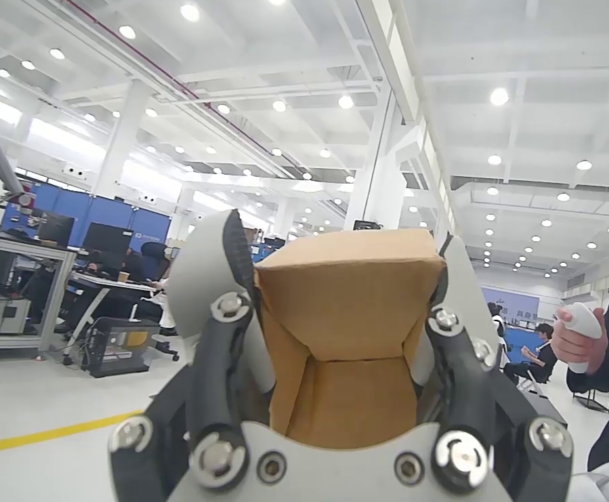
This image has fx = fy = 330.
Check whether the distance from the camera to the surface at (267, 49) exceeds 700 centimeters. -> no
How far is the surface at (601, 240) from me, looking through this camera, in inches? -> 237.3 inches
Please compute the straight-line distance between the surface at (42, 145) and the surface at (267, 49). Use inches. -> 190.2 inches
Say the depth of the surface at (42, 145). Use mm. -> 6367 millimeters
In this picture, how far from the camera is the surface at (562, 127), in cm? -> 421.1 centimeters
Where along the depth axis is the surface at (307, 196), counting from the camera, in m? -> 6.821 meters
